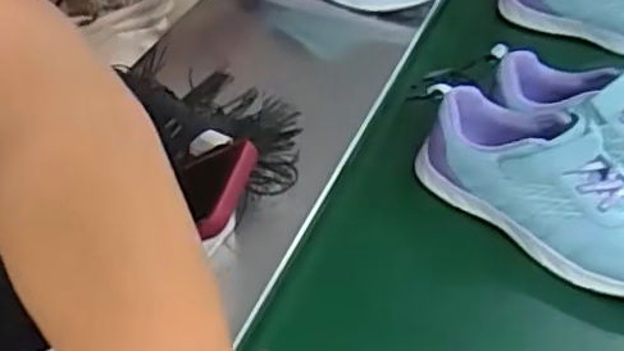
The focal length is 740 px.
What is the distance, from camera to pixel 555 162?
21.85 inches

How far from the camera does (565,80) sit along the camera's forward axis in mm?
652

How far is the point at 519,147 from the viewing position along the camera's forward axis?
1.859 ft

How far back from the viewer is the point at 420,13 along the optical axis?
2.582ft

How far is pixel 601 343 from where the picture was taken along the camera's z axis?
536 millimetres

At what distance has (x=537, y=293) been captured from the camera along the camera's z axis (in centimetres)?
56.0

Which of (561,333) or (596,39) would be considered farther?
(596,39)

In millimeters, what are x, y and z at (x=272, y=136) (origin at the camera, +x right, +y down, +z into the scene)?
(-35, -34, 637)

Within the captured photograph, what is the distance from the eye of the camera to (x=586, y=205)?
1.830ft

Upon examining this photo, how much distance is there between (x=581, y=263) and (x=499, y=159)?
0.092 m

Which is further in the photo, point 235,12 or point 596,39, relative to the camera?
point 235,12

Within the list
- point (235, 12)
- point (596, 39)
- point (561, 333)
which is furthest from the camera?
point (235, 12)

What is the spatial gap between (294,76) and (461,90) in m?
0.306

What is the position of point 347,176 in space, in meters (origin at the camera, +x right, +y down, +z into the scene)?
(0.028, 0.000, 0.627)

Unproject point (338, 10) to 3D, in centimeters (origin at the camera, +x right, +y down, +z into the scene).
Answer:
(2.7, -17.7, 80.4)

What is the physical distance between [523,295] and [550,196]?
7.3 centimetres

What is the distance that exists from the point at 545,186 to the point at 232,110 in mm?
269

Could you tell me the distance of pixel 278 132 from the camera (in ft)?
2.107

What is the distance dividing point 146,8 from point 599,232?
61.1 cm

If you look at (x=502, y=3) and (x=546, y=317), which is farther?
(x=502, y=3)

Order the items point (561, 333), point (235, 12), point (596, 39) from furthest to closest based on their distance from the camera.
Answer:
1. point (235, 12)
2. point (596, 39)
3. point (561, 333)

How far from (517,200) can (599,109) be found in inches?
3.66

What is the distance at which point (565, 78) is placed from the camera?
0.652 meters
